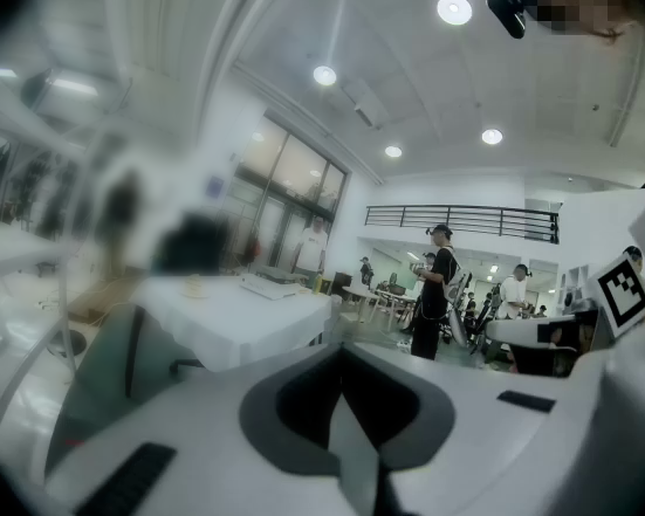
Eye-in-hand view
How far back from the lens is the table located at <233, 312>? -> 0.63 m.
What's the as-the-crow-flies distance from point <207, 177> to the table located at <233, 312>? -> 3.90 m.
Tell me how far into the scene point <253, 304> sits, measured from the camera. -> 0.79 m.
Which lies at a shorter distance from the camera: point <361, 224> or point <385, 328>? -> Point <385, 328>.
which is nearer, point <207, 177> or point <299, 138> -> Point <207, 177>.
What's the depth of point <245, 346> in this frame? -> 0.46 m.
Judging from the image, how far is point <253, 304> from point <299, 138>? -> 5.57 m.
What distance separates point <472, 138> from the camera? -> 3.32 m.
